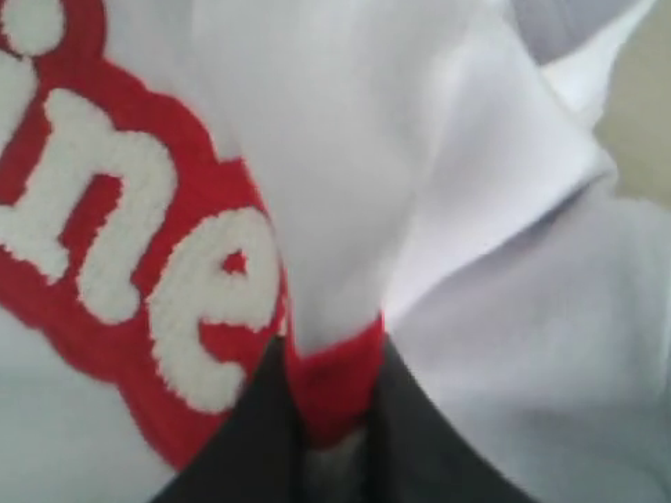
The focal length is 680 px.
(1) Distance, the spot at (656, 460) to the spot at (75, 290)? Answer in centimetres.
Solution: I'd say 12.3 cm.
(2) the camera and the spot at (626, 127) less than 7 cm apart?
Solution: No.
(3) how about the spot at (428, 337), is it farther than 19 cm from the camera
Solution: No.
